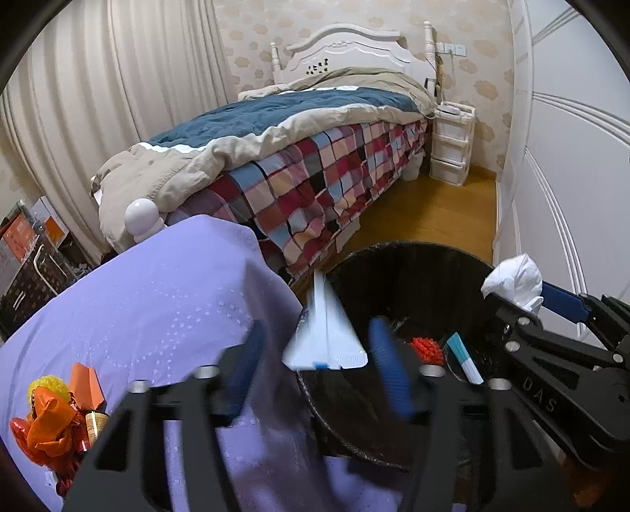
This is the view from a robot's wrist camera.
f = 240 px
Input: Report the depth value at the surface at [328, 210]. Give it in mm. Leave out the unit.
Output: 722
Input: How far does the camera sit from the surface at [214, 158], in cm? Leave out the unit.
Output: 37.7
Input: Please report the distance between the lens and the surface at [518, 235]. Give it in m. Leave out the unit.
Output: 0.612
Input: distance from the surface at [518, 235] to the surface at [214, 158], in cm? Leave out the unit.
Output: 90.9
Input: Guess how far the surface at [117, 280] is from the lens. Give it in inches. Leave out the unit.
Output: 8.8
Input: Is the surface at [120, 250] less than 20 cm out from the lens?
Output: no
